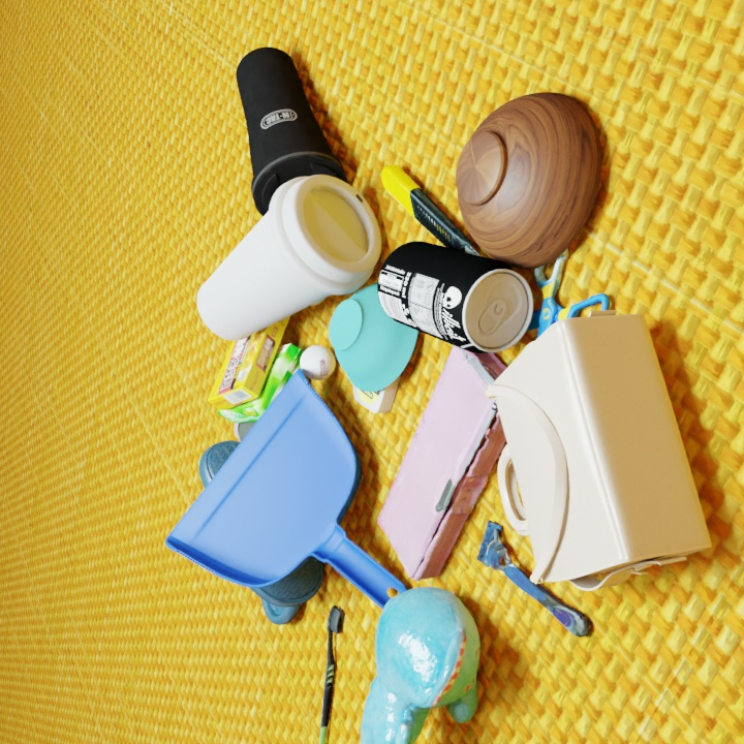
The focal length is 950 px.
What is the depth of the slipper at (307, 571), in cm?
110.8
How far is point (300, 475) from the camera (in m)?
0.99
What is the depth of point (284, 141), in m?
1.04
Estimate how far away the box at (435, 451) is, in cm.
89.2
